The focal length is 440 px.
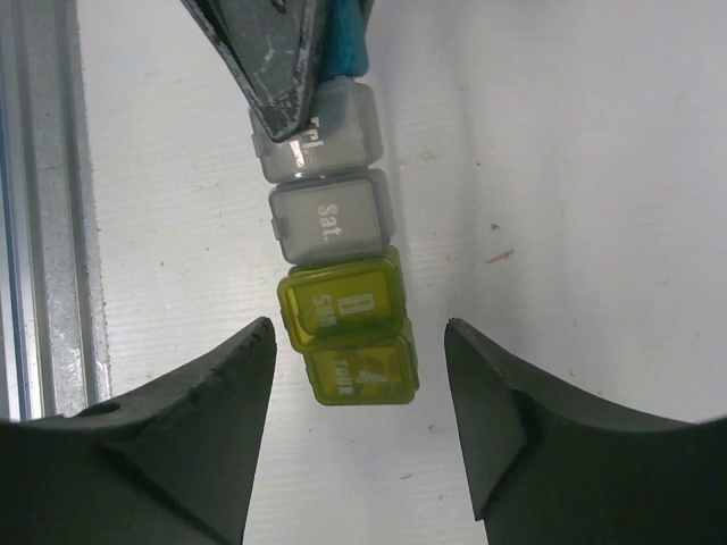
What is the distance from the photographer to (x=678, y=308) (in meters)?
0.223

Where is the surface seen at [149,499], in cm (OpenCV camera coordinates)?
(-3.2, 3.3, 6.4)

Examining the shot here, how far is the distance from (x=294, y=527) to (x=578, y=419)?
222 mm

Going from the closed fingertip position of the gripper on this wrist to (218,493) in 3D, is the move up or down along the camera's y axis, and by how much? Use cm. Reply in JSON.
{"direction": "down", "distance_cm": 2.7}

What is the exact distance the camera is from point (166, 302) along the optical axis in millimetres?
258

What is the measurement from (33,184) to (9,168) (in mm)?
20

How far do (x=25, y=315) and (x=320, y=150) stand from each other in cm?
24.5

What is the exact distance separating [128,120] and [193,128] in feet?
0.141

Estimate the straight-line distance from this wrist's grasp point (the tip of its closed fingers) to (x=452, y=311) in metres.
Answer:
0.100

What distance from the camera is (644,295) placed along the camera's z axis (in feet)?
0.738

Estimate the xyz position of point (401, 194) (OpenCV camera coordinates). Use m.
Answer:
(0.020, -0.045, 0.244)

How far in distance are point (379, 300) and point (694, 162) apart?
19.4 cm

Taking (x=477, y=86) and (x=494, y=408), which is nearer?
(x=494, y=408)

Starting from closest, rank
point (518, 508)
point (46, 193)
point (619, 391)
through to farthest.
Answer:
point (518, 508)
point (619, 391)
point (46, 193)

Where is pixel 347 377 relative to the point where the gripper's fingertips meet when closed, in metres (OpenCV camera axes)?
(-0.005, 0.018, 0.005)

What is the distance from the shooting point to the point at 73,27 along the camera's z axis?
27.5 cm

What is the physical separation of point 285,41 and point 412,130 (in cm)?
13.0

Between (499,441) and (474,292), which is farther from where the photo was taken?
(474,292)

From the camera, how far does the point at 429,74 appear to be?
0.245 meters

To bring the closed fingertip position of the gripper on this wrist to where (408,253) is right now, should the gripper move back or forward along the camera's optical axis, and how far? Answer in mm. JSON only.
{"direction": "forward", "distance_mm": 92}

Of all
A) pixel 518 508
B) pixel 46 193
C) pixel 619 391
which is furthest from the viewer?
pixel 46 193

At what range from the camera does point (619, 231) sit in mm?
228

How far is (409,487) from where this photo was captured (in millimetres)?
235

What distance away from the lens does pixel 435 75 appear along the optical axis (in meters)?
0.244

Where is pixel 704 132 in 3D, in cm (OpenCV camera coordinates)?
(17.5, -7.4, 22.5)

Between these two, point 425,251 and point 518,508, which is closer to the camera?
point 518,508

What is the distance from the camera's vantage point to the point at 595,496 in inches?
2.30
